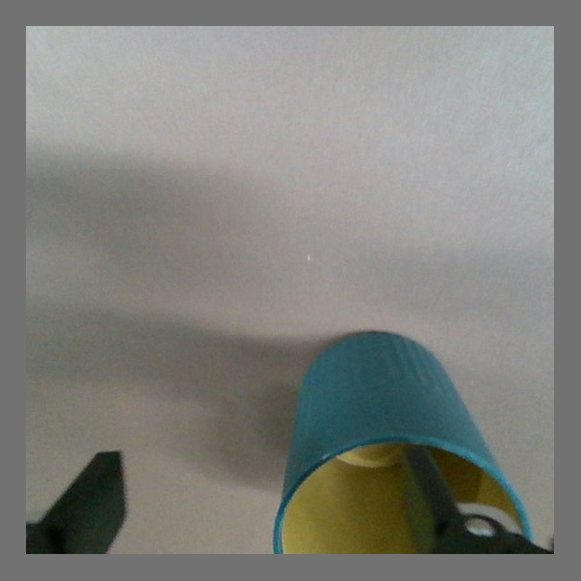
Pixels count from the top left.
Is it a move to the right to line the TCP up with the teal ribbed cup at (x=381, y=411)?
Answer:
Yes.
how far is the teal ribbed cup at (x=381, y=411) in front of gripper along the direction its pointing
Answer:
0.006 m.
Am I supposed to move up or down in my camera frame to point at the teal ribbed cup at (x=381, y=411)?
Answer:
Up.
